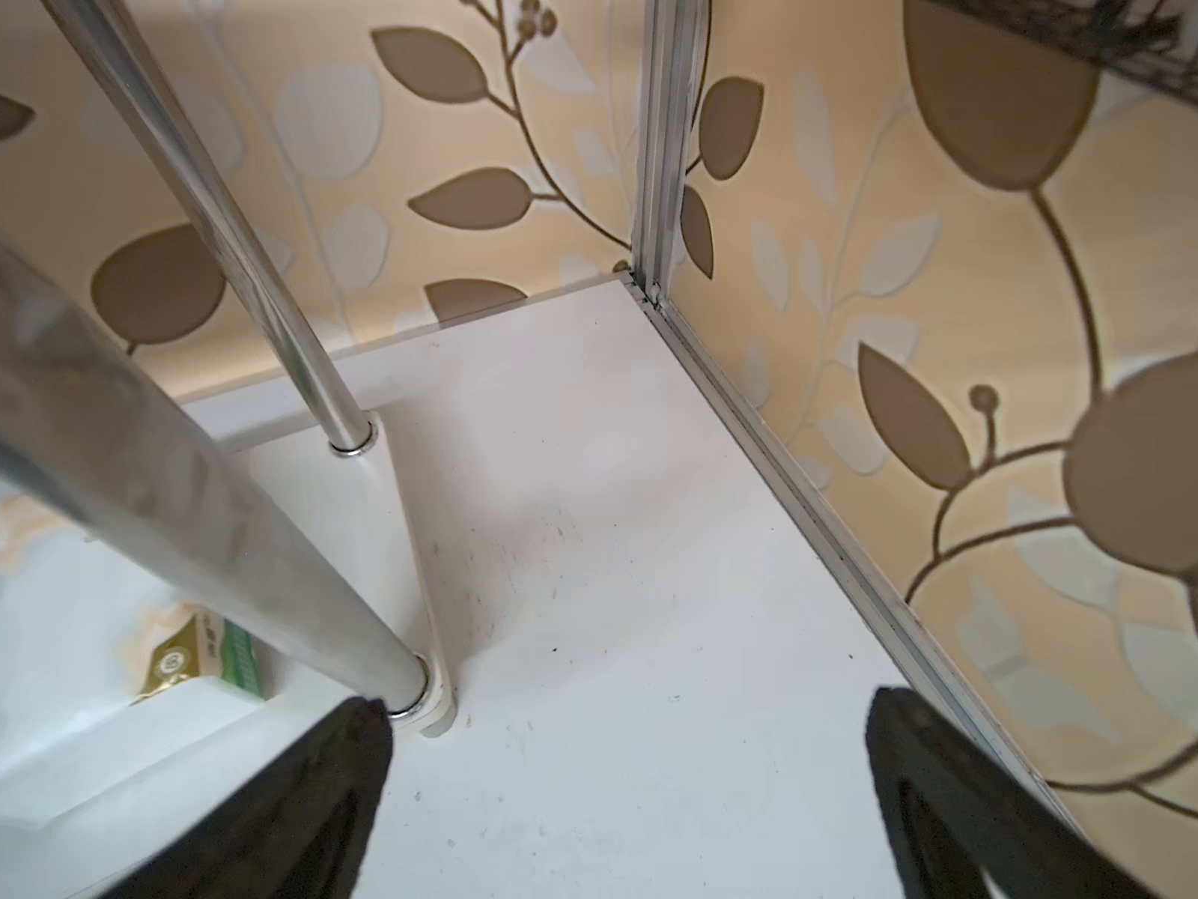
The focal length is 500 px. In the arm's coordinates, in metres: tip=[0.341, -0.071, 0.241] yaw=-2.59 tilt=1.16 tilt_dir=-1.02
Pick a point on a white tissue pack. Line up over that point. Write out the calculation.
White tissue pack: at (105, 672)
Spot straight below the gripper: (614, 835)
Gap right in the image ~ -0.199 m
Gap up in the image ~ 0.035 m
Image right, in the arm's axes = (cos(yaw), sin(yaw)) = (cos(-2.59), sin(-2.59)) = (-0.852, -0.524)
Image up, in the arm's axes = (-sin(yaw), cos(yaw)) = (0.524, -0.852)
Move = gap right * image right + gap up * image up = -0.199 * (-0.852, -0.524) + 0.035 * (0.524, -0.852) = (0.188, 0.074) m
Goal = tip + move = (0.341, -0.071) + (0.188, 0.074) = (0.529, 0.003) m
Distance to move = sqrt(0.188**2 + 0.074**2) = 0.202 m
Lined up before moving (within 0.02 m)? 0.202 >= 0.02, so no
